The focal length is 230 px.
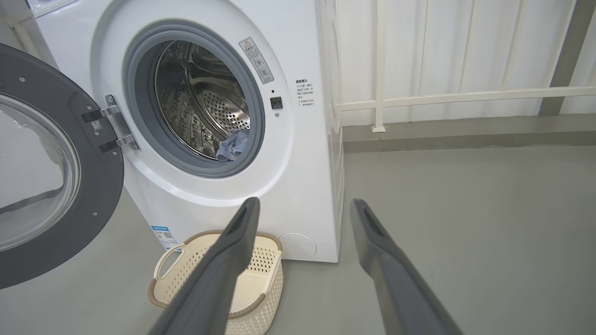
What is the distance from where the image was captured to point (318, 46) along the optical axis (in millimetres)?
363

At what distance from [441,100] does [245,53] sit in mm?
1033

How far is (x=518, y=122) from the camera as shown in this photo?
1072mm

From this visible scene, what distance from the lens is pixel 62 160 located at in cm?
42.7

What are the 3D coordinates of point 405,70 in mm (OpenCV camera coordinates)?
(506, -460, 1075)

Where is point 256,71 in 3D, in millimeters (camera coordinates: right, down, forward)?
(-75, -172, 411)

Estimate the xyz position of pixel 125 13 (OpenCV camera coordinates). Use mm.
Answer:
(-313, -278, 396)

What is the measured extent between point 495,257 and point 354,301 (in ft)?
1.243

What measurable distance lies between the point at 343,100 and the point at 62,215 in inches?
43.52

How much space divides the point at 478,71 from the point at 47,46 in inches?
58.31

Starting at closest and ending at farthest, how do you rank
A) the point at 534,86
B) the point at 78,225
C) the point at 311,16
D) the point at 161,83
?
the point at 311,16, the point at 78,225, the point at 161,83, the point at 534,86

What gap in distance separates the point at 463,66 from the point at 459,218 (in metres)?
0.745

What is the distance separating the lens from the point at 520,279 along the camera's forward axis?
499 mm

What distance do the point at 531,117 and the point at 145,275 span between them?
1780 millimetres

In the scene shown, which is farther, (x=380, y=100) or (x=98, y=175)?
(x=380, y=100)

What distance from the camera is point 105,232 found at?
35.95 inches

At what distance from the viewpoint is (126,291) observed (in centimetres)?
64.5

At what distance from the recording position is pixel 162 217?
2.138 feet

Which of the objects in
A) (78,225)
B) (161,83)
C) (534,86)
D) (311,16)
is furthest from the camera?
(534,86)

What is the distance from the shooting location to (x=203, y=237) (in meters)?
0.613

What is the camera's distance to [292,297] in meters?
0.548

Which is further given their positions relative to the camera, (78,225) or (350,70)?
(350,70)

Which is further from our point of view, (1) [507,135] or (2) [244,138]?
(1) [507,135]
